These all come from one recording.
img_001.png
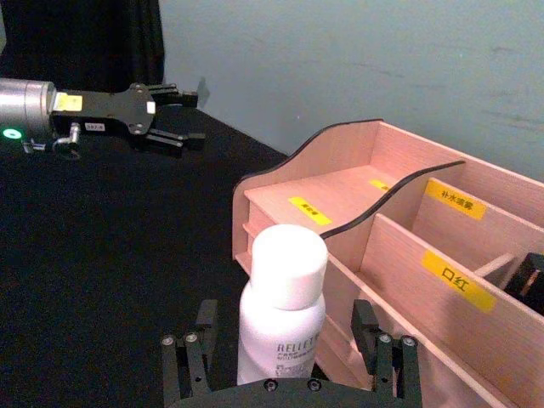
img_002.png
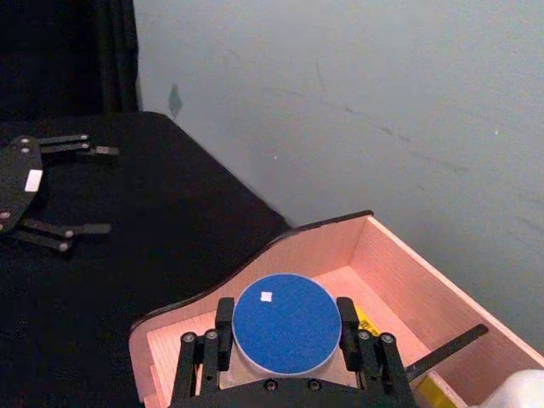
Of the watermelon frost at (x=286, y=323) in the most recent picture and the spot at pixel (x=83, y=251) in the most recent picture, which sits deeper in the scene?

the spot at pixel (x=83, y=251) in the most recent picture

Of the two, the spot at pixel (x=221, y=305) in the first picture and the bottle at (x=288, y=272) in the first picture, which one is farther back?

the spot at pixel (x=221, y=305) in the first picture

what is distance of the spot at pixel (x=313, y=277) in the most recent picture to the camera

10.8 inches

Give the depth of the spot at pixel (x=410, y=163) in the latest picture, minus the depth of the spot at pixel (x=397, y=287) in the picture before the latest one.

1.8 inches

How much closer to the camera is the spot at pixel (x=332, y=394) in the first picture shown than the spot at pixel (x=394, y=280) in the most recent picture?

5.9 inches

